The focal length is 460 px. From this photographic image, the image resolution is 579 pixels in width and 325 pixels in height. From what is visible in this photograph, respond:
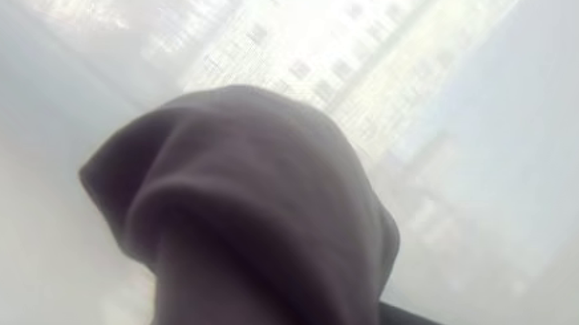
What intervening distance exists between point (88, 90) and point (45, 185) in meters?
0.11

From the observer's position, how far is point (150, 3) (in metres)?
0.41

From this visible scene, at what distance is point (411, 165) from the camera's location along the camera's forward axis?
0.47 meters

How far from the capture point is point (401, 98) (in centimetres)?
44.8

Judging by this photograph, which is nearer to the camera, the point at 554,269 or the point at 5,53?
the point at 5,53

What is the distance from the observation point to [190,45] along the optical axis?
1.399 ft

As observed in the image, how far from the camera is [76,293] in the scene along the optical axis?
0.45 metres

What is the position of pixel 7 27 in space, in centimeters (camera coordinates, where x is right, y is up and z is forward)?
(-29.2, 14.1, 39.0)

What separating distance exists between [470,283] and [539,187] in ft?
0.47

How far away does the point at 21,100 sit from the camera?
1.346ft

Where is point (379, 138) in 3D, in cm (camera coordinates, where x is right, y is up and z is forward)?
(9.1, 2.5, 45.9)

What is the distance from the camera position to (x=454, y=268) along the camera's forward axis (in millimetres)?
502

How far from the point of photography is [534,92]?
0.44 meters

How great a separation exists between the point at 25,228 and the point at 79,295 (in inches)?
3.68

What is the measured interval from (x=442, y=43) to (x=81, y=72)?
0.36 m

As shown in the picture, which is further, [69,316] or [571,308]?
[571,308]

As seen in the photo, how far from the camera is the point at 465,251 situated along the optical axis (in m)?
0.50

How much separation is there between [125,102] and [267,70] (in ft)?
0.47

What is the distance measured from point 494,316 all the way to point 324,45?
0.40 m

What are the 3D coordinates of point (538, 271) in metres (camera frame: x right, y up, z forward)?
(0.311, -0.136, 0.501)

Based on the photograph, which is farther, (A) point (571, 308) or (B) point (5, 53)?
(A) point (571, 308)
